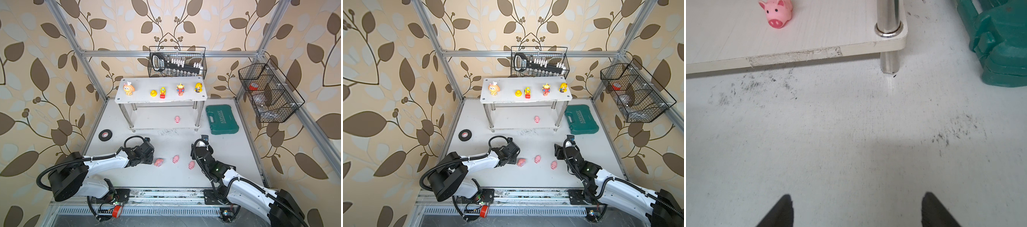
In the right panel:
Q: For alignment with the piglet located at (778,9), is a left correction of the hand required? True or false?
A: True.
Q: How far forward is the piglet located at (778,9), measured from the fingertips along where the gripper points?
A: 20.5cm from the fingertips.
